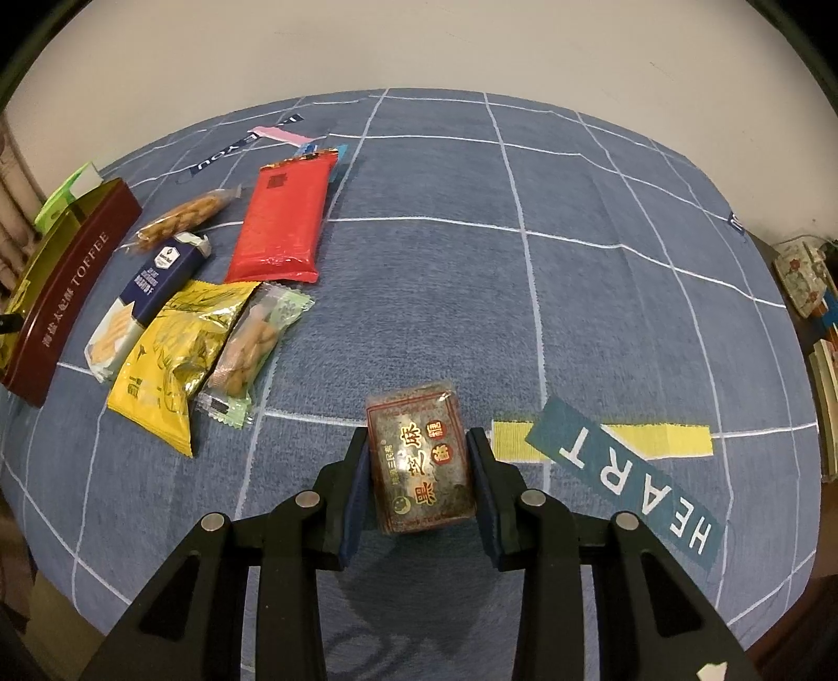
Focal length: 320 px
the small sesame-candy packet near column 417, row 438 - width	3 centimeters.
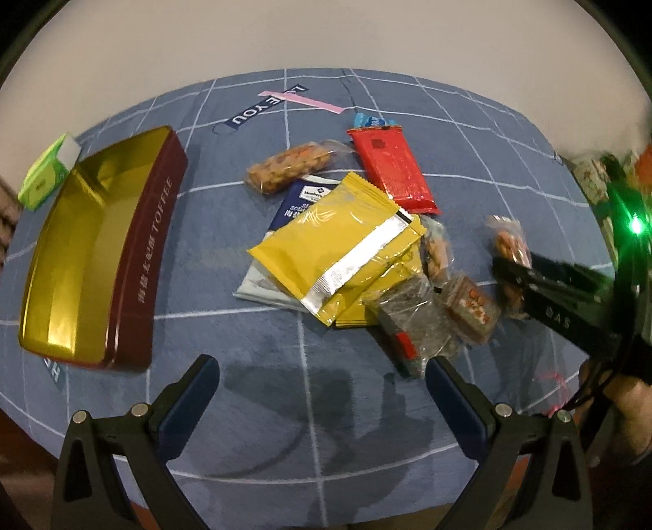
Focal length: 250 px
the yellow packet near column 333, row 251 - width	6 centimeters.
